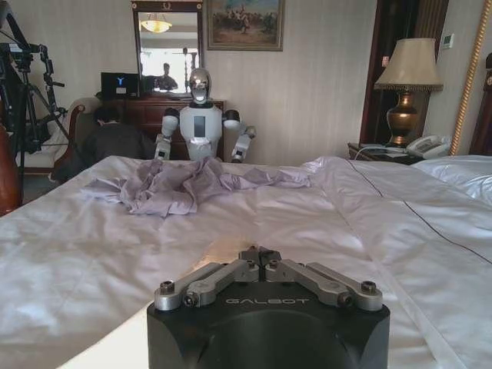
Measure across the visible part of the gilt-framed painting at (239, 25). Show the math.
Actual size ≈ 78.1 cm
Opposite edges: (208, 25), (283, 25)
Apparent size = 283 - 208 = 75 px
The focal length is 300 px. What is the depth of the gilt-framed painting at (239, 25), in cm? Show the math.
Depth = focal length * actual size / apparent size = 300 * 78.1 / 75 = 312.4 cm
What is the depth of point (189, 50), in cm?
317.8
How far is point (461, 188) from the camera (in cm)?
127.0
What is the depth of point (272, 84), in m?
3.333
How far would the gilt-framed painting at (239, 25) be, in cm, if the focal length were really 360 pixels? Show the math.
Depth = focal length * actual size / apparent size = 360 * 78.1 / 75 = 374.9 cm
